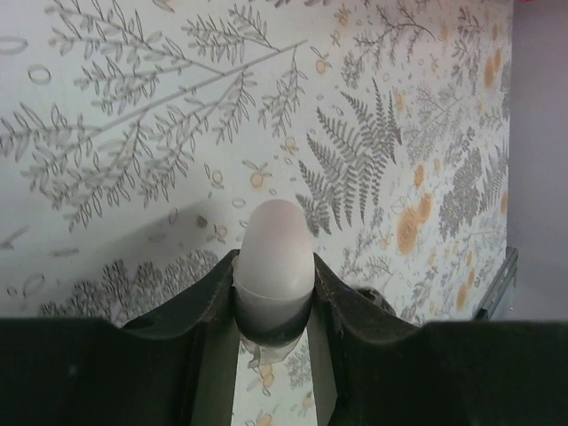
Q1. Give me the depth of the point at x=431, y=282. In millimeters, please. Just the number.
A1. 396

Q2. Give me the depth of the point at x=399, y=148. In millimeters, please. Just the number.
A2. 306

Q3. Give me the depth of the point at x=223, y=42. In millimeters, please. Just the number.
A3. 168

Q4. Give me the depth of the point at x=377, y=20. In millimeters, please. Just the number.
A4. 259

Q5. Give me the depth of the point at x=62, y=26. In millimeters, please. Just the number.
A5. 122

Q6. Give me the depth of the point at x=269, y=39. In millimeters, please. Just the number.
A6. 188

